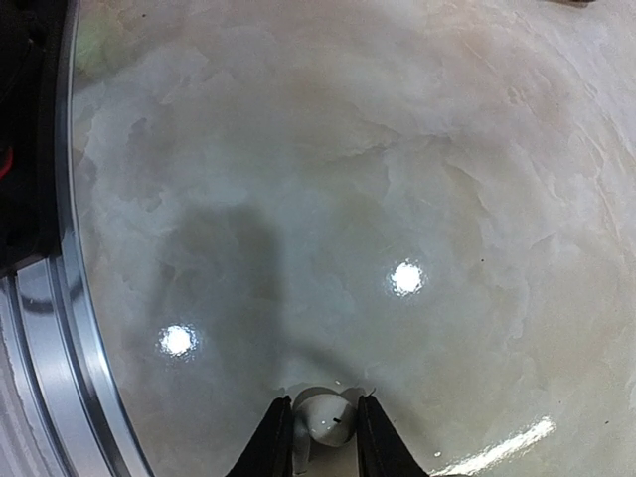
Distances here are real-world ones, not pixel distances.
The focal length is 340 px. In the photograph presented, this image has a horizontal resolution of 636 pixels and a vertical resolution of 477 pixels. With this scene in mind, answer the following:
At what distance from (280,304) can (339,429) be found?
42 millimetres

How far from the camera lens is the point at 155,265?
101 mm

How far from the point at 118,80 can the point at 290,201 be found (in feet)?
0.291

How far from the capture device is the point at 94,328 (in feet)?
0.322

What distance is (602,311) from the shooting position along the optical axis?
0.099m

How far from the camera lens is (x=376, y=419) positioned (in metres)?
0.076

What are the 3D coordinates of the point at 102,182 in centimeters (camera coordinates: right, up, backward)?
(-7.8, 2.0, -10.5)

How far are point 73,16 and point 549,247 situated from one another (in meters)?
0.240

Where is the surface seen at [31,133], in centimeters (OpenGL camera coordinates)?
(-11.4, 4.1, -9.6)

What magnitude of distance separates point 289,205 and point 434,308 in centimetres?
5.5

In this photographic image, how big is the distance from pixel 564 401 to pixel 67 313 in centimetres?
18.9

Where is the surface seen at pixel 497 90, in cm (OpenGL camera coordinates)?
(6.8, 5.6, -11.0)

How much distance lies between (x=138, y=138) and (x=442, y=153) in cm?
10.6

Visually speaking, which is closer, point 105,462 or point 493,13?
point 105,462

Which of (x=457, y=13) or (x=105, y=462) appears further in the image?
(x=457, y=13)

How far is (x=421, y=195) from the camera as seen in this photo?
0.342 ft

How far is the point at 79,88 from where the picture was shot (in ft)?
0.360

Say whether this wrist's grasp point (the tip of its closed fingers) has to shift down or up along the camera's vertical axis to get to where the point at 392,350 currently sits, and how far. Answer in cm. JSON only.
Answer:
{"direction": "up", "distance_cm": 1.8}

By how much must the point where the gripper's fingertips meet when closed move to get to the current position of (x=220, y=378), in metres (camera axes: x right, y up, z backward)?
(-0.032, 0.009, -0.004)

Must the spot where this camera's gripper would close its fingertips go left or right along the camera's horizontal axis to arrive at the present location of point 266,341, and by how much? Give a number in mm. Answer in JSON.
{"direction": "left", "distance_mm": 17}

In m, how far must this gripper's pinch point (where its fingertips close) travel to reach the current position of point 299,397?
0.009

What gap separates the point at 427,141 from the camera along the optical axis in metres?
0.106

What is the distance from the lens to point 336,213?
103 millimetres

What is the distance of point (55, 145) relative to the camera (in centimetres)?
10.7
